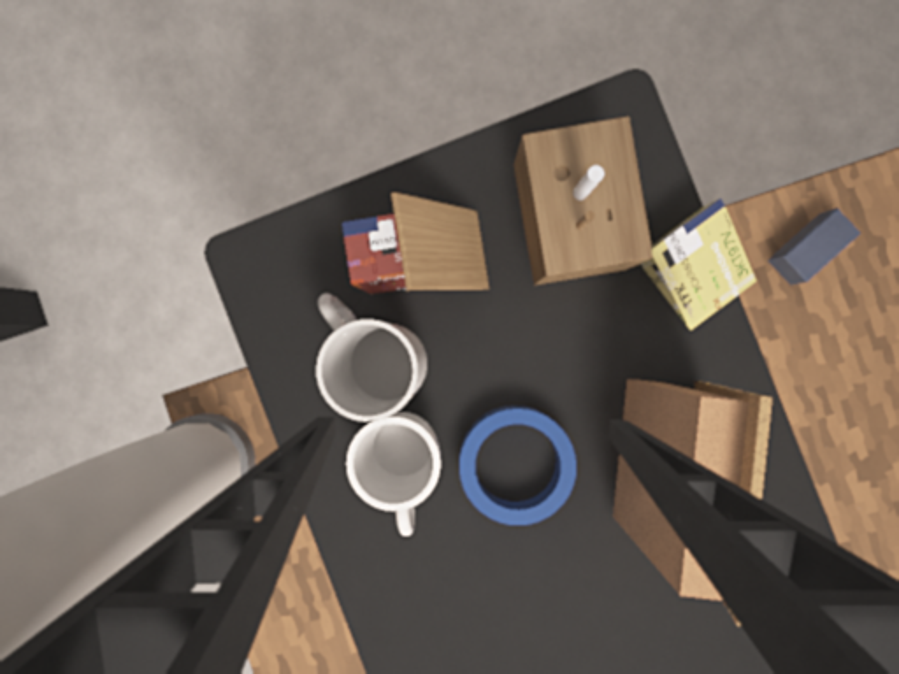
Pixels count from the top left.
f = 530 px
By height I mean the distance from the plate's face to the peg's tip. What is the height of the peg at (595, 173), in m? 0.049
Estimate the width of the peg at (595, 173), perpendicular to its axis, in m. 0.011
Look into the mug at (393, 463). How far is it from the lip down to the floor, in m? 0.067
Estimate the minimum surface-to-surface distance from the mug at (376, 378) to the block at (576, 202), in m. 0.117
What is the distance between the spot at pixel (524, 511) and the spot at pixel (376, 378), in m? 0.177
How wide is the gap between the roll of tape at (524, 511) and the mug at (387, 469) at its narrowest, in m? 0.019
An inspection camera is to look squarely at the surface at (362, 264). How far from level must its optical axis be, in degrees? 90
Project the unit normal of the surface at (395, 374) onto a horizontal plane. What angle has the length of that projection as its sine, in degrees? 0
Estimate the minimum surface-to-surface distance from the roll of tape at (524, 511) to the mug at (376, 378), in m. 0.061
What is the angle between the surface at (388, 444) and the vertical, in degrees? 90
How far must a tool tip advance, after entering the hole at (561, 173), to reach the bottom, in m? 0.006
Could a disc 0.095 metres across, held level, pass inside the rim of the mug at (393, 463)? no
